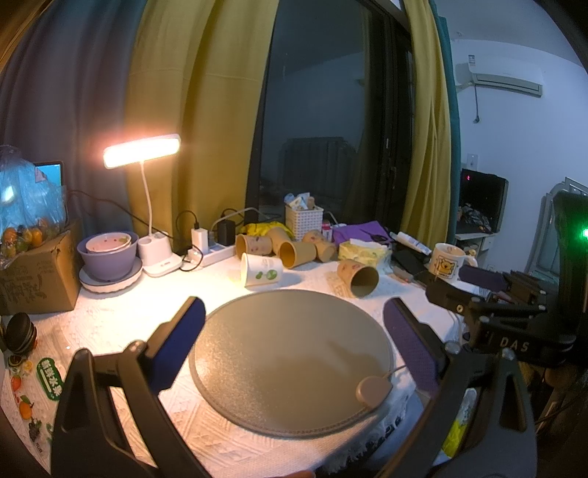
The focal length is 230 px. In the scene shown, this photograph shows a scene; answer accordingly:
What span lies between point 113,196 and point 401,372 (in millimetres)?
698

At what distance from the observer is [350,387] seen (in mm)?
242

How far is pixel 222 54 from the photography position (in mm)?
421

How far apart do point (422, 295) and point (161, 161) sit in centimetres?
69.8

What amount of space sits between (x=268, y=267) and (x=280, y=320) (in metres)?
0.128

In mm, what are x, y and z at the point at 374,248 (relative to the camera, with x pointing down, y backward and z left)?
(30, -564, -215)

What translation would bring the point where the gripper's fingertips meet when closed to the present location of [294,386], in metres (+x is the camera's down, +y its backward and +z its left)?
(0.158, -0.114, -0.003)

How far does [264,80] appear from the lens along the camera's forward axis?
61.6 centimetres

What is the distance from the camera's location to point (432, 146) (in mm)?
999

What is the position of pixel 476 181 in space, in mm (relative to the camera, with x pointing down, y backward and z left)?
(-465, -1380, -1549)

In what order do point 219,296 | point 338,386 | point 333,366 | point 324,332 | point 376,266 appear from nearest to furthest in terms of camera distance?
1. point 338,386
2. point 333,366
3. point 324,332
4. point 219,296
5. point 376,266

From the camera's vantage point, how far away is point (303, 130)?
84.6 centimetres

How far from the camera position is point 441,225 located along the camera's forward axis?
42.46 inches

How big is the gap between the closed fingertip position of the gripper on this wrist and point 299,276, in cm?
41.5

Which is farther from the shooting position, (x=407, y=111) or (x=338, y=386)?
(x=407, y=111)

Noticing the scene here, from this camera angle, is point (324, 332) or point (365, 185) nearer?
point (324, 332)

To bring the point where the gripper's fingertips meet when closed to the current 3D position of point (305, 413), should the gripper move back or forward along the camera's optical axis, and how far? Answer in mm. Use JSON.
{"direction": "forward", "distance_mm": 75}

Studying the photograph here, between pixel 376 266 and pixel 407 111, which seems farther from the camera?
pixel 407 111

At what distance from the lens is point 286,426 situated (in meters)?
0.186

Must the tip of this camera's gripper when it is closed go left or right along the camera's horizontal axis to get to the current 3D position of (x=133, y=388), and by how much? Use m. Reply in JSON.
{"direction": "left", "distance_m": 0.051}

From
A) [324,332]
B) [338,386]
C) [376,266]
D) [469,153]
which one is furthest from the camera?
[469,153]

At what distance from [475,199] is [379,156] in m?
1.038

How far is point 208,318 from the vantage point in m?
0.360

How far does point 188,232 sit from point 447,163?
1305 mm

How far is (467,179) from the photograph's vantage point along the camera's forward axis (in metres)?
1.458

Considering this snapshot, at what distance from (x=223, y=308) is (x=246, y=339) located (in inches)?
3.77

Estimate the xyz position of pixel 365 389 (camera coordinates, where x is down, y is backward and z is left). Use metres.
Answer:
(0.194, -0.227, -0.092)
